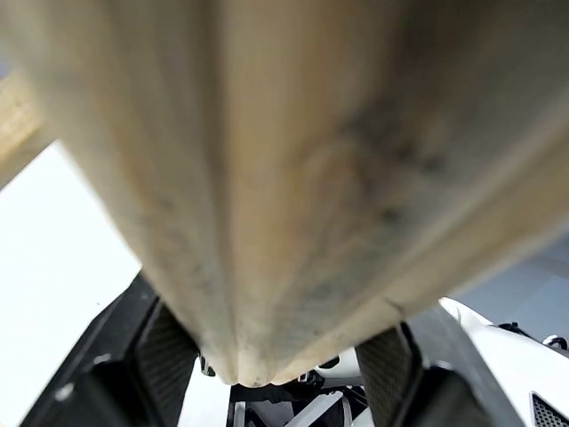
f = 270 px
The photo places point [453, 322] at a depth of six centimetres.
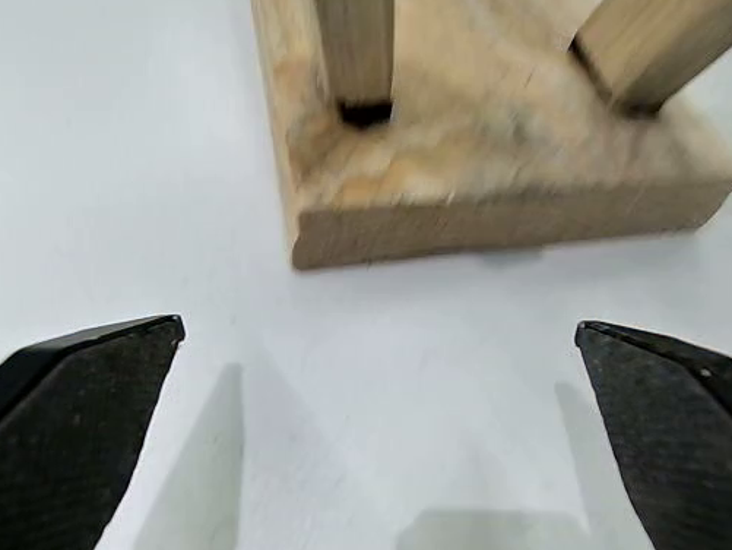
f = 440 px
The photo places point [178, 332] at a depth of ten centimetres.
